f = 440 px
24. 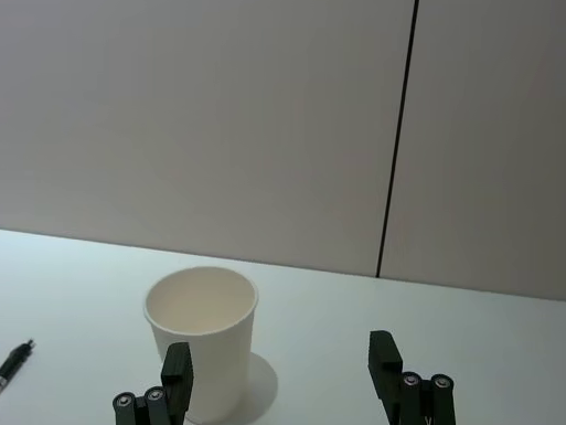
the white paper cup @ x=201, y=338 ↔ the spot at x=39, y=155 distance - 0.431 metres
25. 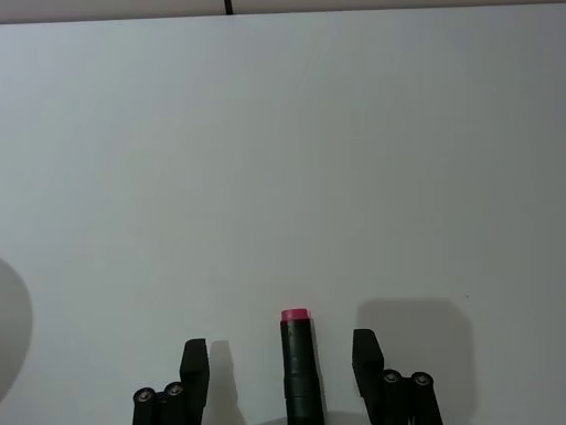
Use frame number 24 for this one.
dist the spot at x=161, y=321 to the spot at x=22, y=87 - 0.398 metres
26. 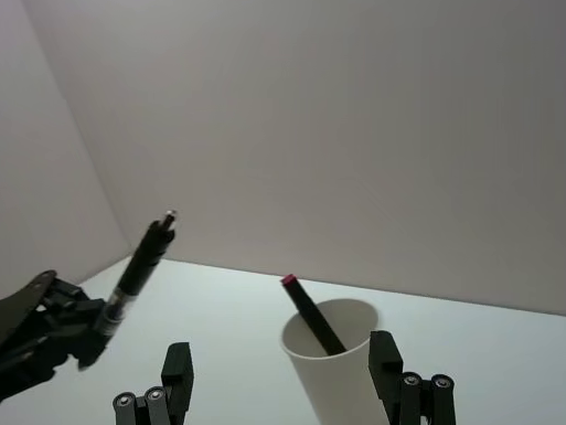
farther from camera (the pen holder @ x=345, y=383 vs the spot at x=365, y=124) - the spot at x=365, y=124
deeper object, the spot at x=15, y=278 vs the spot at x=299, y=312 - the spot at x=15, y=278
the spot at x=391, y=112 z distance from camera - 0.479 metres
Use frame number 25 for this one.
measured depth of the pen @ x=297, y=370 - 0.200 metres
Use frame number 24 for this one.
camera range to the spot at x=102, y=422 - 0.385 metres
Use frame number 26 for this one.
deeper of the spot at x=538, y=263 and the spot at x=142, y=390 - the spot at x=142, y=390
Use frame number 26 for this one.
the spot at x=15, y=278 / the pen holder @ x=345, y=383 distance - 0.783 metres
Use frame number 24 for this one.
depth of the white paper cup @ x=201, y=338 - 0.316 metres
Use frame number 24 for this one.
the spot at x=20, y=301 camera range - 0.522 metres
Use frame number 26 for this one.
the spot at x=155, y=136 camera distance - 0.751 metres
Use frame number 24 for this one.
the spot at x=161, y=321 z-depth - 0.354 metres
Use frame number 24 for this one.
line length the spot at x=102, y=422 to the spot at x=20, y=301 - 0.226 metres
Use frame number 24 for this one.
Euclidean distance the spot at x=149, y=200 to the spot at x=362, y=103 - 0.308 metres
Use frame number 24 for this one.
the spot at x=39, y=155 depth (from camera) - 0.594 metres
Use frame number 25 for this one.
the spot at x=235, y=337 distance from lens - 0.224 metres
